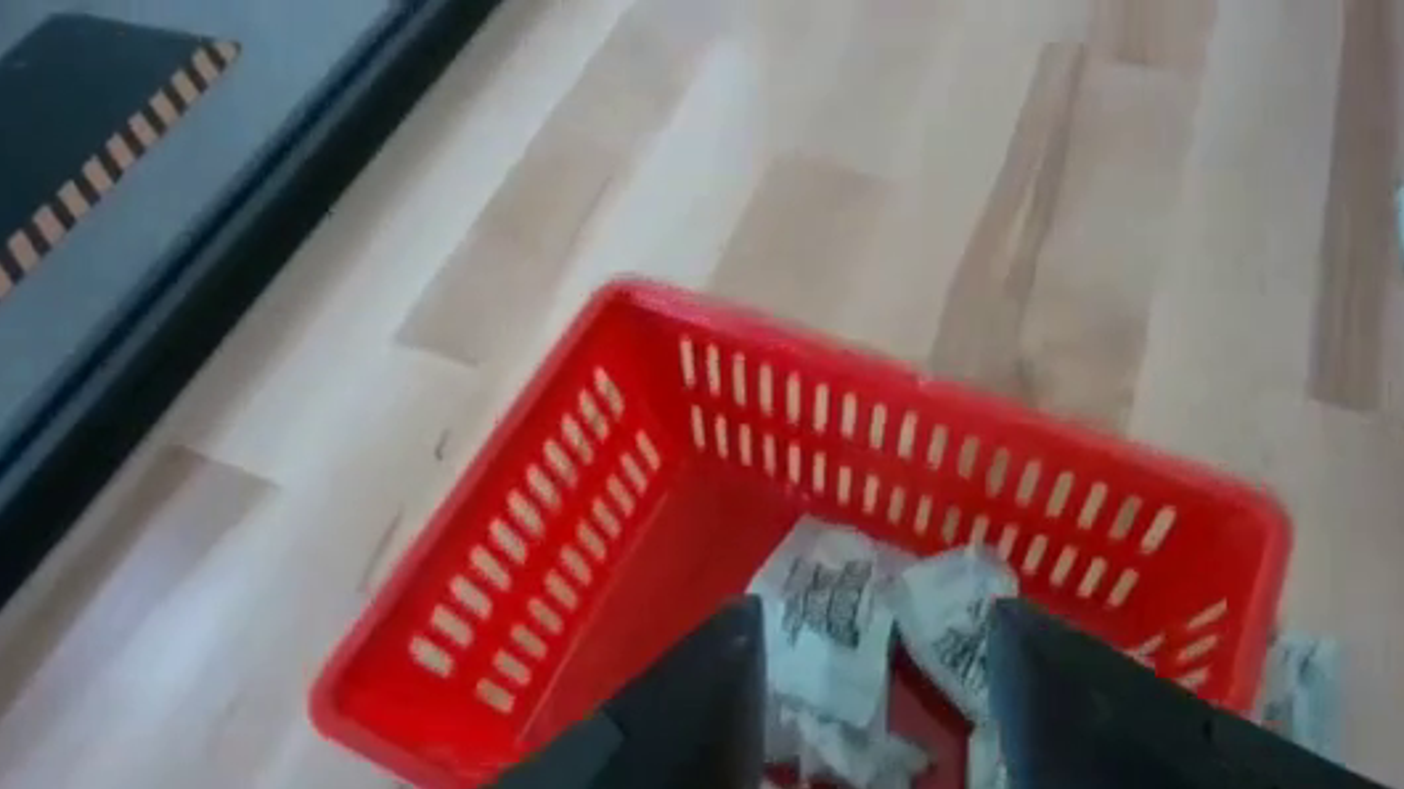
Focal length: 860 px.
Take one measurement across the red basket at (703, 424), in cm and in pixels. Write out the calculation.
Real span ~ 15.4 cm
Opposite edges: (407, 555), (1191, 465)
Apparent span = sqrt((1191 - 407)**2 + (555 - 465)**2) = 789 px
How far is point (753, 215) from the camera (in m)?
0.280
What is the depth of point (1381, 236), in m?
0.258
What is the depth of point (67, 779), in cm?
20.7
